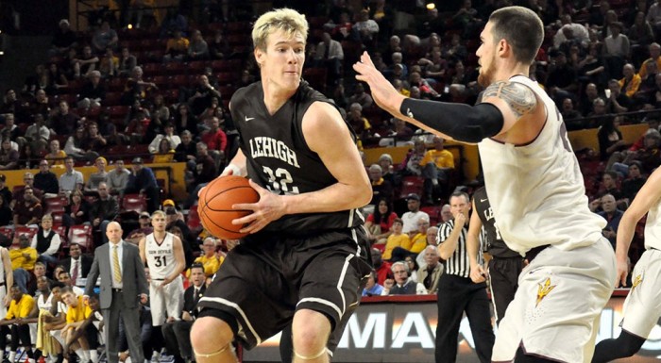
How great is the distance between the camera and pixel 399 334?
392 inches

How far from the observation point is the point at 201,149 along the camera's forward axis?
57.8 ft

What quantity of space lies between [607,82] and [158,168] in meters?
8.17

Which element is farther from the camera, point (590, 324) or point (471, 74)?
point (471, 74)

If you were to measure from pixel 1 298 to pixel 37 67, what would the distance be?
10901 millimetres

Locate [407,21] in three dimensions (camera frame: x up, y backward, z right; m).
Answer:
(3.54, -22.30, 1.69)

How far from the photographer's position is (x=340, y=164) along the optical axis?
188 inches

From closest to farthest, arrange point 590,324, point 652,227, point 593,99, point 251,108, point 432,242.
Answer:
point 590,324
point 251,108
point 652,227
point 432,242
point 593,99

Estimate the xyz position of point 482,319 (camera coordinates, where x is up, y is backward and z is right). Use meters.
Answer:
(-1.15, -8.46, 1.27)

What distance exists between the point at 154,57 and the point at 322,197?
63.4 feet

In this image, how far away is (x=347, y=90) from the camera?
2030cm

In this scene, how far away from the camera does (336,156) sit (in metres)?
4.76

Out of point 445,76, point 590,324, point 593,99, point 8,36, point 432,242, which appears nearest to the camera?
point 590,324

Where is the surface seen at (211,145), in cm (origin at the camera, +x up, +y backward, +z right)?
(65, -1834, -215)

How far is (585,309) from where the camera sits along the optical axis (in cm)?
407

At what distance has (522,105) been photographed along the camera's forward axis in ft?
12.9

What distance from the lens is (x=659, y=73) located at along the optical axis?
603 inches

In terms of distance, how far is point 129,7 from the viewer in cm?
2545

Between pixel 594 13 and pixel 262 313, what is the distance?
14982 mm

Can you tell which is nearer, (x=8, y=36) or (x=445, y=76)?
(x=445, y=76)

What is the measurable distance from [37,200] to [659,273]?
46.0 ft

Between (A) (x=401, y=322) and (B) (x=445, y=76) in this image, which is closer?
(A) (x=401, y=322)

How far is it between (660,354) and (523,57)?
5.12 m
